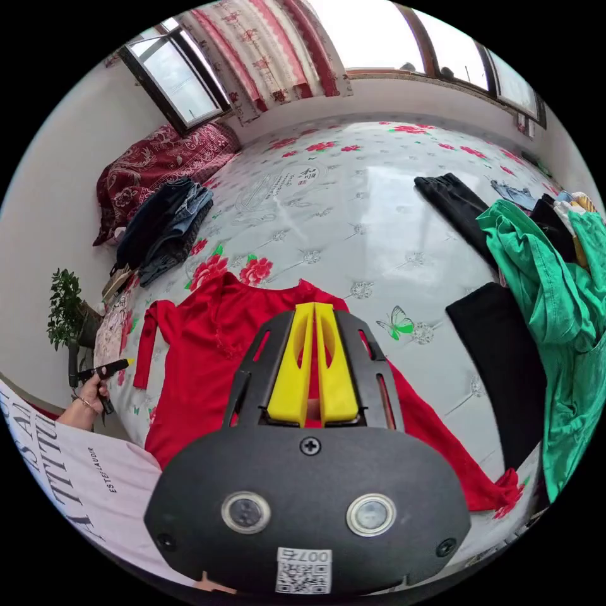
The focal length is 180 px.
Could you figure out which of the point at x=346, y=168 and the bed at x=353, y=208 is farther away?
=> The point at x=346, y=168
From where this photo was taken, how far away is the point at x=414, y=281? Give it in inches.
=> 9.5 inches
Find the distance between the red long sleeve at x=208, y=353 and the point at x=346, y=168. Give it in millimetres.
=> 632 millimetres
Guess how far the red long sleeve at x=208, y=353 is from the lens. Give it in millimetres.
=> 288 millimetres
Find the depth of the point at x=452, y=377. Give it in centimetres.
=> 17.0 centimetres
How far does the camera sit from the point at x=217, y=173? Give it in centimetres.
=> 91.9 centimetres
